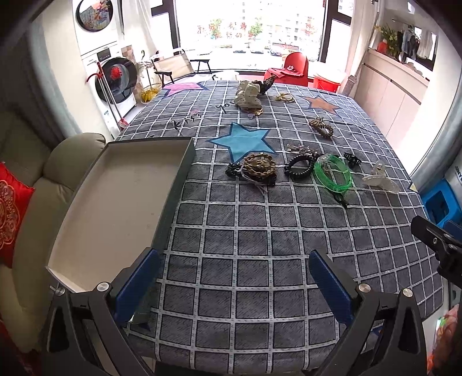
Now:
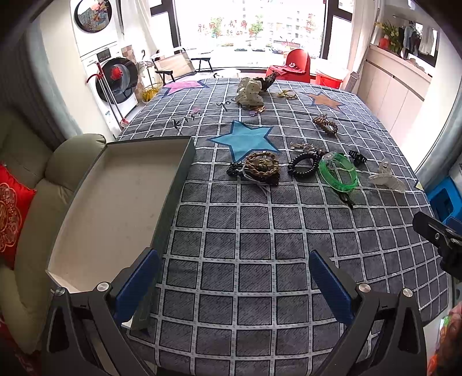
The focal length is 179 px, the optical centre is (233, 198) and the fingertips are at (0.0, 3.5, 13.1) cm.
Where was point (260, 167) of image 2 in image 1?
[258, 168]
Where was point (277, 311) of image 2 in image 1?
[274, 305]
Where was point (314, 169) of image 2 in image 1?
[310, 170]
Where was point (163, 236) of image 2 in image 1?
[164, 233]
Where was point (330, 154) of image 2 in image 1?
[325, 156]
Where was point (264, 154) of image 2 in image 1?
[261, 156]
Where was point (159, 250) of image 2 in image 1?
[160, 247]
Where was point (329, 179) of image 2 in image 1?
[324, 180]
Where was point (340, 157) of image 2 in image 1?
[335, 159]
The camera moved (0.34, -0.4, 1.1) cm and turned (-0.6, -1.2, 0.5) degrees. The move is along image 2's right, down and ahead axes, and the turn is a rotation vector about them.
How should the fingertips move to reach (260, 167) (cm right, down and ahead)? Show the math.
In image 1: (258, 168)
Lens distortion: small
Corrected for the turn = (258, 168) rotated by (0.6, 1.2, -0.5) degrees = (262, 166)
Disparity in x = 262 − 260 = 2 px, too small to triangulate
Estimated depth ≈ 27.0 cm
Right of the camera ≈ 4.3 cm
Down from the camera ≈ -4.7 cm
From the fingertips = (right, down, depth) − fingertips = (4.3, -4.7, 27.0) − (0.0, 3.5, 13.1) = (4.3, -8.2, 13.9) cm
Between the fingers? no
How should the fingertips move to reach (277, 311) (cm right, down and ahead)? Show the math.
In image 1: (274, 305)
Lens distortion: too large to triangulate
Estimated depth ≈ 16.5 cm
Right of the camera ≈ 4.9 cm
Down from the camera ≈ 12.6 cm
From the fingertips = (right, down, depth) − fingertips = (4.9, 12.6, 16.5) − (0.0, 3.5, 13.1) = (4.9, 9.1, 3.4) cm
Between the fingers? no
